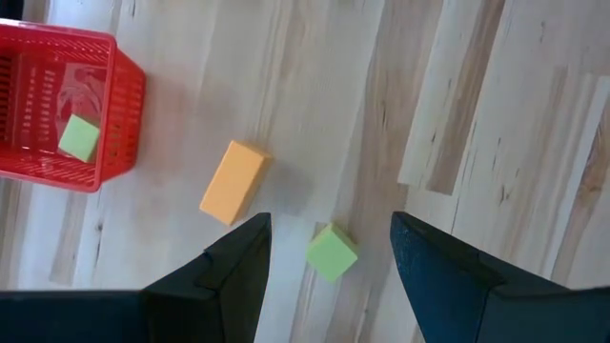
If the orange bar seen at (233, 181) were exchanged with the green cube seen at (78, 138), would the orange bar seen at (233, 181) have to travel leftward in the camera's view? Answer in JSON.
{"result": "yes"}

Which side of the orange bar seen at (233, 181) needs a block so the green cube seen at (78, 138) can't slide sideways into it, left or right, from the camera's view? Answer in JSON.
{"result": "left"}

